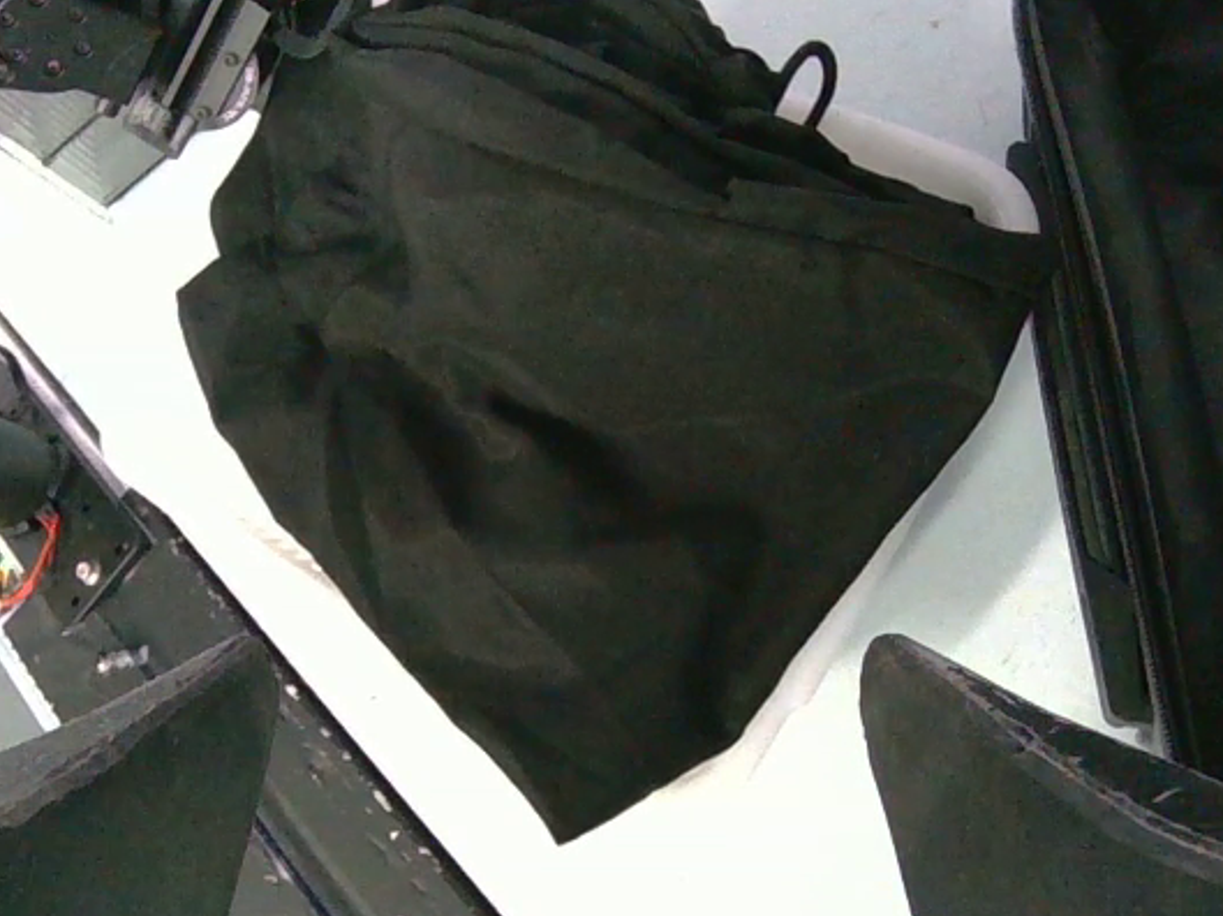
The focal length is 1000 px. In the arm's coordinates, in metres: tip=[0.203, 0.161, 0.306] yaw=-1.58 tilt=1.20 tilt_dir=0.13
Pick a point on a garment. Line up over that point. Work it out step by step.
Garment: pixel (597, 415)
Where the gripper would land: (823, 767)
Error right in the picture ≈ -0.054 m
Error up in the picture ≈ 0.118 m
Picture right, in the arm's axes = (cos(yaw), sin(yaw)) = (cos(-1.58), sin(-1.58)) = (-0.009, -1.000)
Picture up, in the arm's axes = (-sin(yaw), cos(yaw)) = (1.000, -0.009)
Move = error right × picture right + error up × picture up = -0.054 × (-0.009, -1.000) + 0.118 × (1.000, -0.009) = (0.118, 0.053) m
Goal = tip + move = (0.203, 0.161) + (0.118, 0.053) = (0.321, 0.214) m
Length of the move = √(0.118² + 0.053²) = 0.129 m
Lined up to begin with (within 0.02 m)? 0.129 ≥ 0.02, so no
